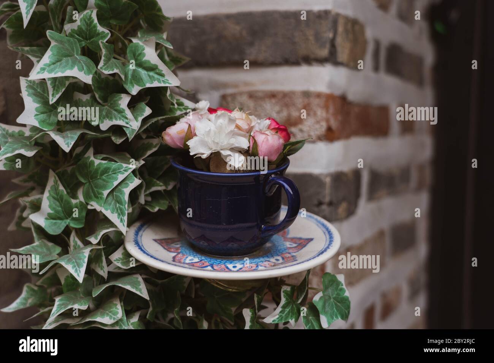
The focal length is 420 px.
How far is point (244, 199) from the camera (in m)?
0.438
